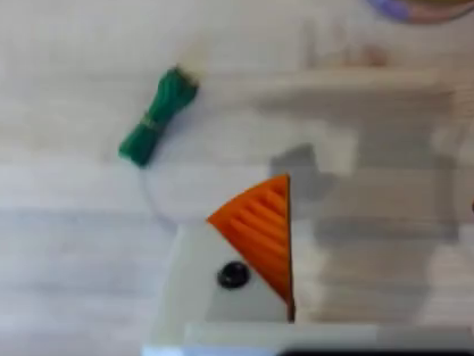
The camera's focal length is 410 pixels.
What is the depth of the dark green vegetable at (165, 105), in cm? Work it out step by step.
Actual span ≈ 9.5 cm
Edge pixels: (130, 160), (187, 73)
Apparent span = √((187 − 130)² + (160 − 73)²) = 104 px
Depth = focal length × actual span / apparent span = 410 × 9.5 / 104 = 37.5 cm
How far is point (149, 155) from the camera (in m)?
0.39
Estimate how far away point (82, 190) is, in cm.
41.0
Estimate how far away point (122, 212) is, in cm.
40.7
